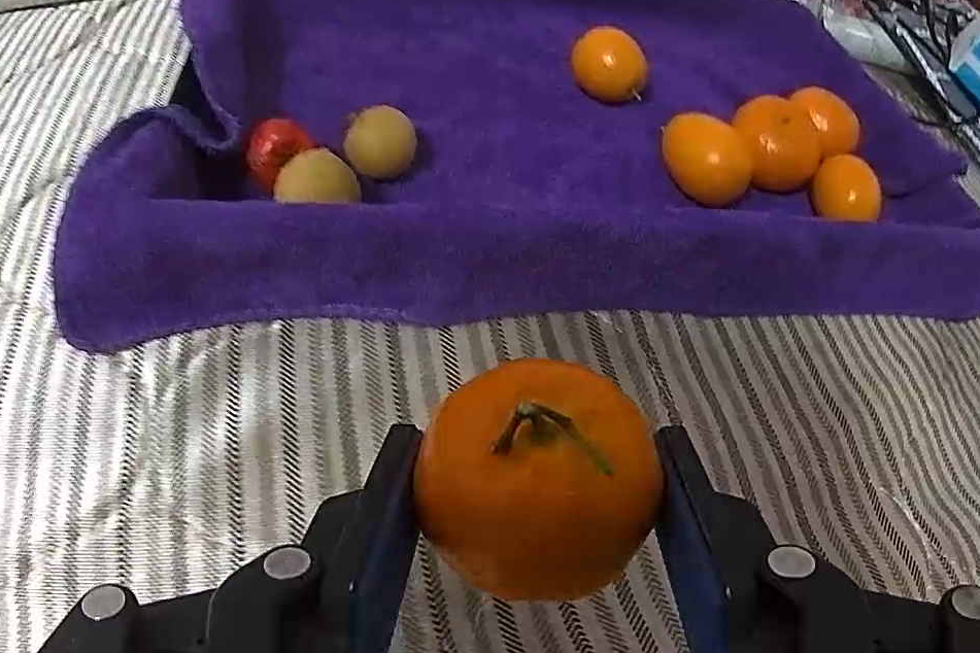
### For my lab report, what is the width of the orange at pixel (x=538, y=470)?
about 4.1 cm

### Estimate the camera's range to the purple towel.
about 26.4 cm

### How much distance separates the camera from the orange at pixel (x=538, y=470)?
about 9.5 cm

